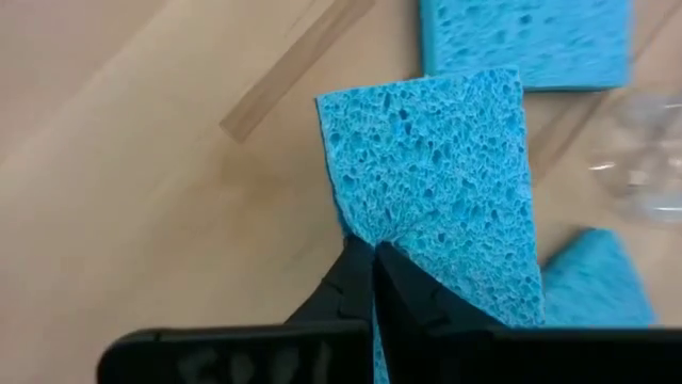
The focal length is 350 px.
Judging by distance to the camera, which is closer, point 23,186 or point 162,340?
point 162,340

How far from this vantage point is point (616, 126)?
0.210 m

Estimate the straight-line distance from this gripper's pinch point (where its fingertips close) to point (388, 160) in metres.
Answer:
0.031

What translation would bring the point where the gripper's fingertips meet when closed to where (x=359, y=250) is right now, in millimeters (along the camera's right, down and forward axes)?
(-6, -4, -14)

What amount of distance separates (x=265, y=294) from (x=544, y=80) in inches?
6.61

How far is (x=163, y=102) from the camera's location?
144 mm

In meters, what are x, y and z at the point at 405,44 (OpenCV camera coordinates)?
(0.031, -0.075, 0.172)

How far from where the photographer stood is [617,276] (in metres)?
0.183

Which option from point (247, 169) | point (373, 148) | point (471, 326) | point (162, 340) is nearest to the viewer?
point (162, 340)

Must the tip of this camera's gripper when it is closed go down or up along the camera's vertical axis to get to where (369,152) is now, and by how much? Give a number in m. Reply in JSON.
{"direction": "up", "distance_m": 0.033}

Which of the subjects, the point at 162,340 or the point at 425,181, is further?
the point at 425,181

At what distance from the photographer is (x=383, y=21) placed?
0.168 meters

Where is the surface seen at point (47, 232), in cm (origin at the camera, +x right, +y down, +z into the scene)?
(-11.7, 1.5, 13.5)

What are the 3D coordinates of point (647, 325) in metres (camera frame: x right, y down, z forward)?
(0.170, 0.073, 0.191)

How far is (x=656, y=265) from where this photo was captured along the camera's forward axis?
222mm

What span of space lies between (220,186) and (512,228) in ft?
0.388

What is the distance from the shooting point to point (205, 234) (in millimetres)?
150

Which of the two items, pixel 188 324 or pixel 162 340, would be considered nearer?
pixel 162 340

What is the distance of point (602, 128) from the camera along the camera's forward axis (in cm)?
20.7

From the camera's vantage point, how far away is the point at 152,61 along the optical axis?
0.143 meters

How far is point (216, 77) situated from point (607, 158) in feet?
0.743

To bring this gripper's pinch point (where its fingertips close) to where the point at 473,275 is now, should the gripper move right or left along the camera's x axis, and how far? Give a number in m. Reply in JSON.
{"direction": "right", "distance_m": 0.034}

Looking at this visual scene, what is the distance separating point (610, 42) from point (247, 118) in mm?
183

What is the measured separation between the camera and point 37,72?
132 millimetres

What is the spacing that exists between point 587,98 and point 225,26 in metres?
0.205

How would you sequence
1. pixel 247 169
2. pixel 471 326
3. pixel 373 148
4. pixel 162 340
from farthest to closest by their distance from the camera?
pixel 247 169
pixel 373 148
pixel 471 326
pixel 162 340

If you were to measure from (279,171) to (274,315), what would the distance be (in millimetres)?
67
